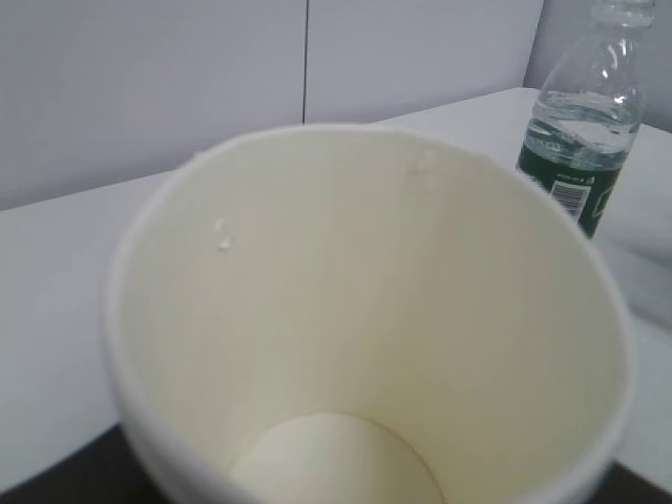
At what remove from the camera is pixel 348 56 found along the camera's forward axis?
1.550ft

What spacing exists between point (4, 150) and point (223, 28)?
169 millimetres

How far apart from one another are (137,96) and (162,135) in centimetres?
3.5

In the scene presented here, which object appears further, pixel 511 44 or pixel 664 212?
pixel 511 44

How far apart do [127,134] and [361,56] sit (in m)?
0.228

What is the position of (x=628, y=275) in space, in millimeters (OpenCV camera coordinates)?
(178, 25, 317)

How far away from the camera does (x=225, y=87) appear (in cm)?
40.4

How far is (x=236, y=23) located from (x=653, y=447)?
364 mm

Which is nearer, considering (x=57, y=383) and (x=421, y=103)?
(x=57, y=383)

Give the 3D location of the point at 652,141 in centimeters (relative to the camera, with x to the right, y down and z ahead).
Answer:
(32.3, -9.6, 53.3)

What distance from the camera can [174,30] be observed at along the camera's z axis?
36.1 centimetres

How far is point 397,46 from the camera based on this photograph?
50.8cm

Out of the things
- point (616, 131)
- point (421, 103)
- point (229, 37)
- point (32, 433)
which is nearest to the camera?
point (32, 433)

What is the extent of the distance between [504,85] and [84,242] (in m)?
0.555

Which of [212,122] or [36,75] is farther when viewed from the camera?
[212,122]

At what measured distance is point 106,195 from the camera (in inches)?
13.85

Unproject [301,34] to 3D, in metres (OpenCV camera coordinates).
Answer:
(-0.028, -0.166, 0.429)

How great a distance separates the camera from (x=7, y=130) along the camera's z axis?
0.318 m

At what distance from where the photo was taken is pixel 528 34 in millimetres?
655

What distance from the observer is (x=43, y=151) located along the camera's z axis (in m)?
0.335

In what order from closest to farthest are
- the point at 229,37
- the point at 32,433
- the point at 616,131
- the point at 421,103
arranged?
the point at 32,433 < the point at 616,131 < the point at 229,37 < the point at 421,103

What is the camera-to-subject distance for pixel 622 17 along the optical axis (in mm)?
270

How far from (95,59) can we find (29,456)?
24.7 cm
